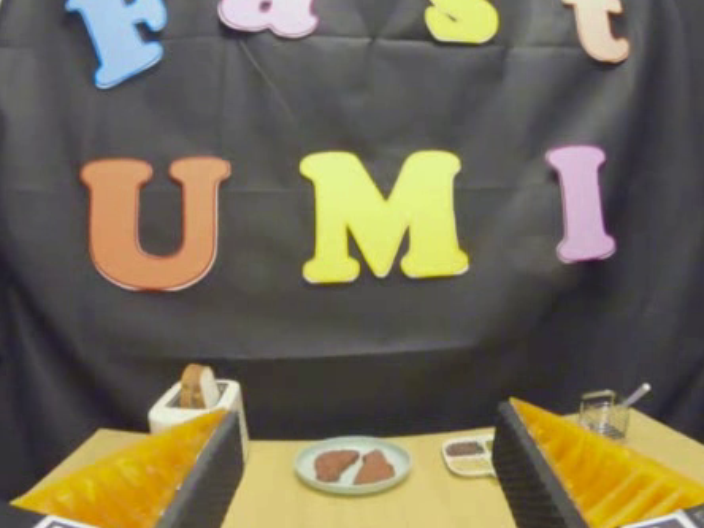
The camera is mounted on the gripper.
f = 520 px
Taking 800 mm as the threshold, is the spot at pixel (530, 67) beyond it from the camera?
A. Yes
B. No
A. Yes
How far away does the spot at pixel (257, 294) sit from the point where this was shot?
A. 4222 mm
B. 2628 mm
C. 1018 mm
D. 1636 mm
C. 1018 mm
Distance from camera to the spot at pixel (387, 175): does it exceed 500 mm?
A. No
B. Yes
B. Yes
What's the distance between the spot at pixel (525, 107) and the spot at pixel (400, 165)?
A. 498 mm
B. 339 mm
B. 339 mm
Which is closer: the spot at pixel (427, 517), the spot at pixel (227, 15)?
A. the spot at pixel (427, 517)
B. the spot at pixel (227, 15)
A. the spot at pixel (427, 517)
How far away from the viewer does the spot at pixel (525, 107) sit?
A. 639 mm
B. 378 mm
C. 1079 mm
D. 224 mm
C. 1079 mm
